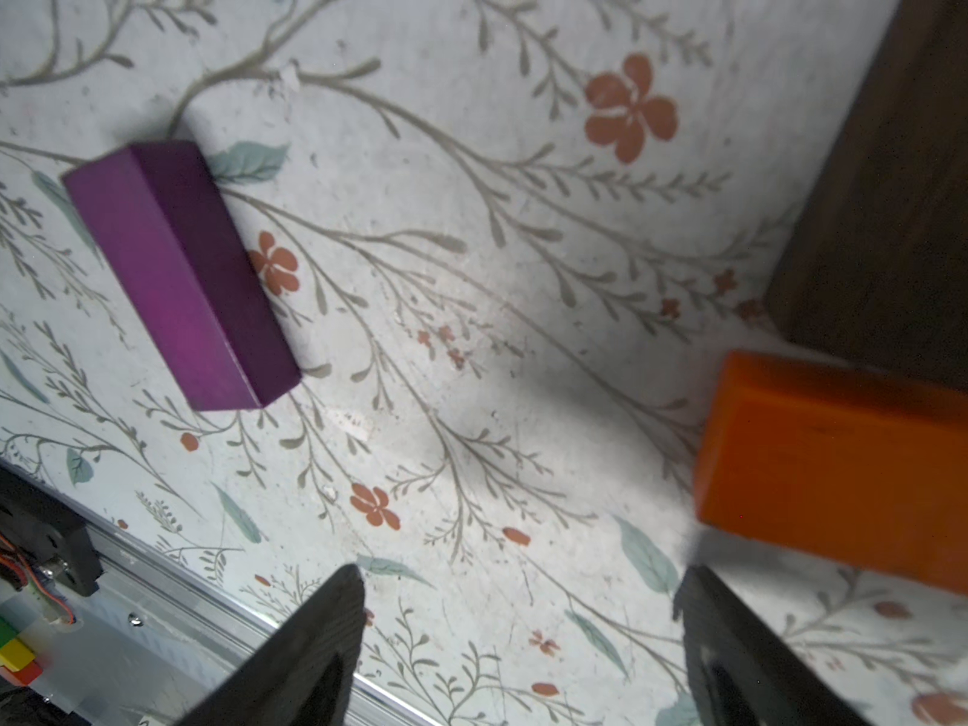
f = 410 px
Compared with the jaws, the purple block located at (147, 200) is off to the left.
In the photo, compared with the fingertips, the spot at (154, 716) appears lower.
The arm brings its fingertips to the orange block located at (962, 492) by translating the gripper 6.6 centimetres right, 4.3 centimetres up and 1.5 centimetres back.
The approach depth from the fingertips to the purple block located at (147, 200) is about 2.8 centimetres.
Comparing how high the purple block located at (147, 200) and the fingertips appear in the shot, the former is higher.
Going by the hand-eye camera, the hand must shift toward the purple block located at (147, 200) up.
